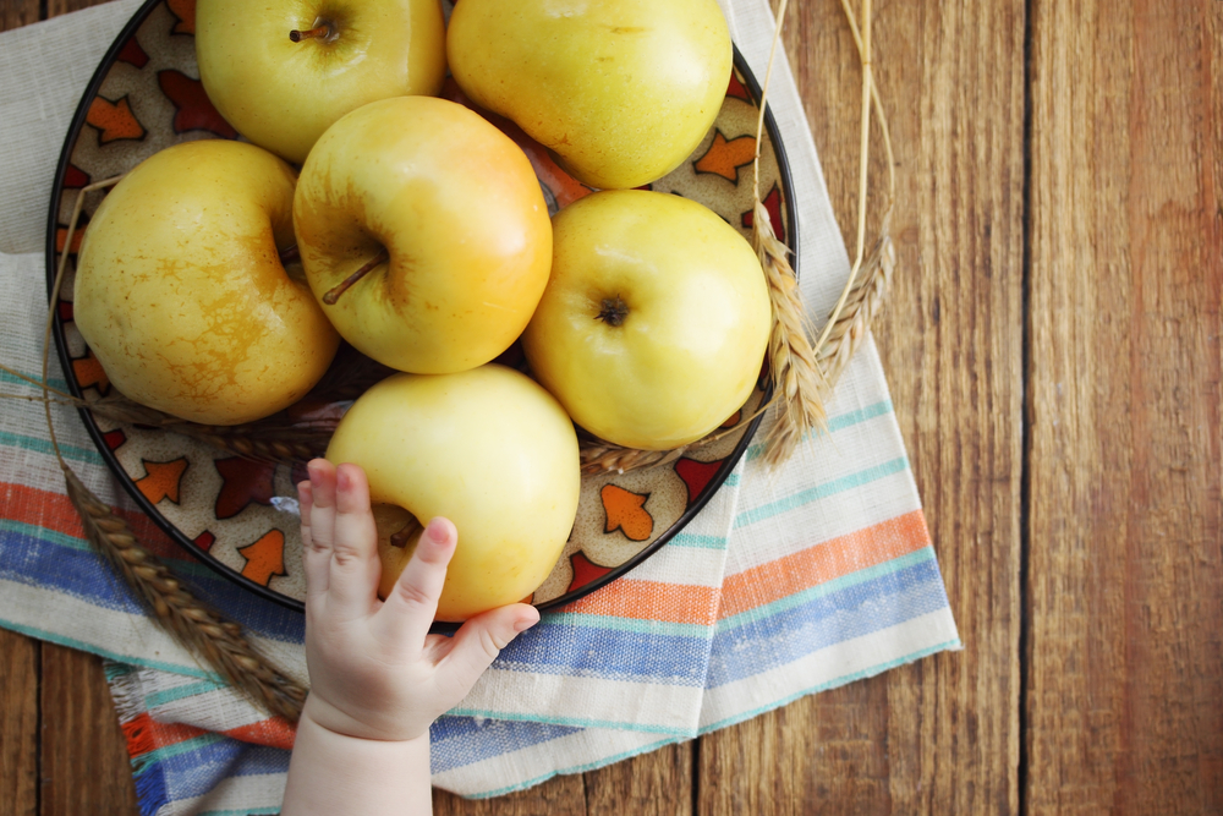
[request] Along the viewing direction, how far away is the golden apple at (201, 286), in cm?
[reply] Roughly 24.8 cm from the viewpoint.
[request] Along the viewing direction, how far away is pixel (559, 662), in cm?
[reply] Roughly 32.5 cm from the viewpoint.
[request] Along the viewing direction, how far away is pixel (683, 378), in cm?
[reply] Roughly 25.5 cm from the viewpoint.
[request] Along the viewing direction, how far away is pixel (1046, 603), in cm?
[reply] Roughly 35.1 cm from the viewpoint.
